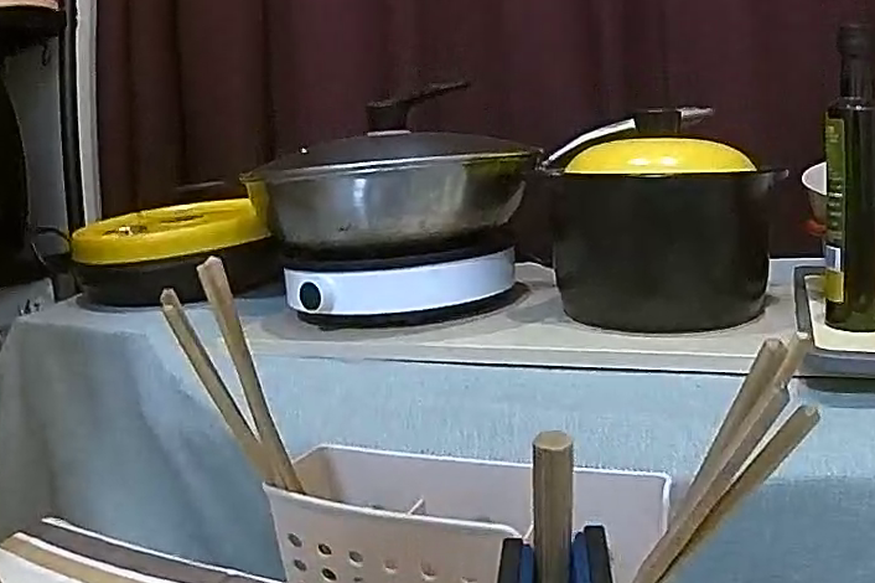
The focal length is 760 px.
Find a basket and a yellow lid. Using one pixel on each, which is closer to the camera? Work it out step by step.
Basket: at (393, 541), depth: about 32.0 cm
Yellow lid: at (635, 154), depth: about 66.6 cm
Depths: 32.0 < 66.6
Closer: basket
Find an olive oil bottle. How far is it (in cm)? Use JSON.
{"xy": [854, 120], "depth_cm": 58.5}
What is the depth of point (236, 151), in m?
1.17
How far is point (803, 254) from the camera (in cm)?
100.3
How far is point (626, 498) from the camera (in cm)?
34.9
